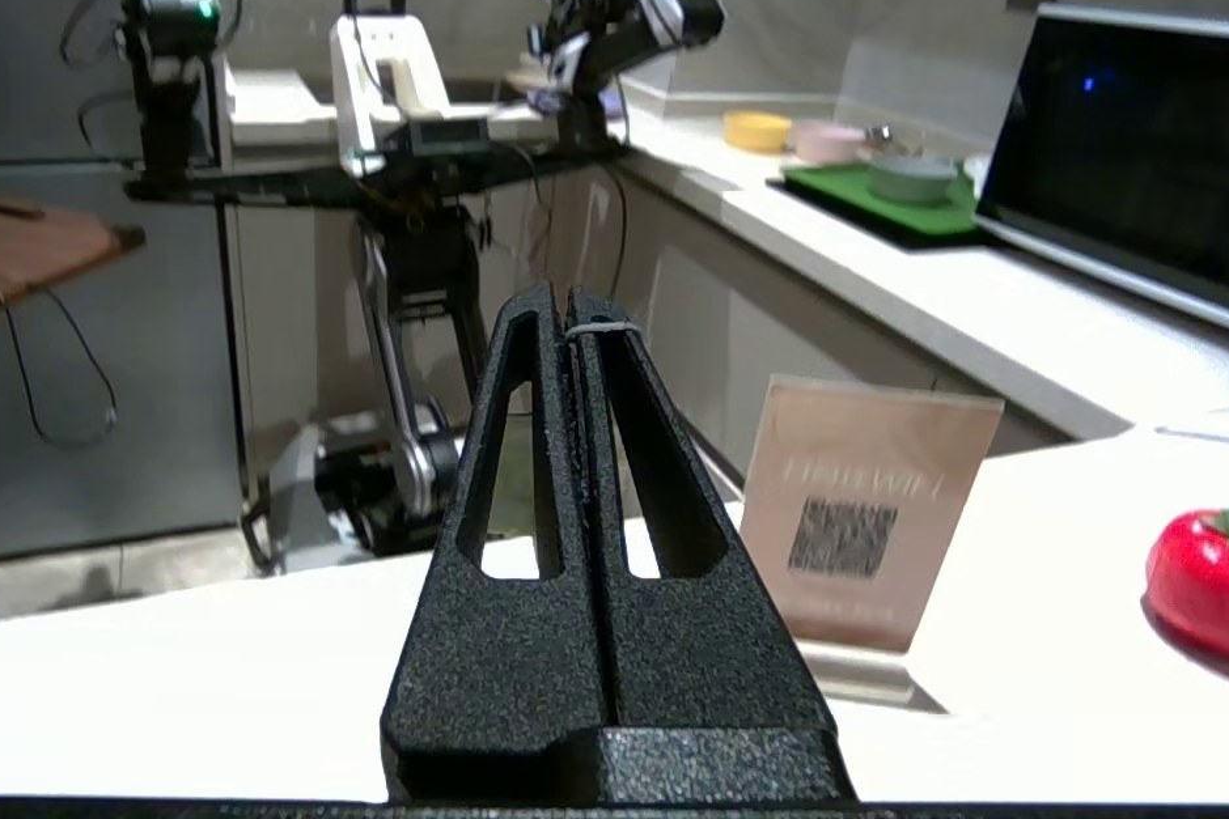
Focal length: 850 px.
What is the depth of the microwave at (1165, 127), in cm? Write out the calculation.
Actual span ≈ 27.8 cm
Edge pixels: (1149, 297), (1176, 17)
Span in the image = √((1176 − 1149)² + (297 − 17)²) = 281 px
Distance from the camera = focal length × actual span / span in the image = 850 × 27.8 / 281 = 84.1 cm
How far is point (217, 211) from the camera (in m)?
1.593
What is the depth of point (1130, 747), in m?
0.410
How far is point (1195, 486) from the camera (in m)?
0.612
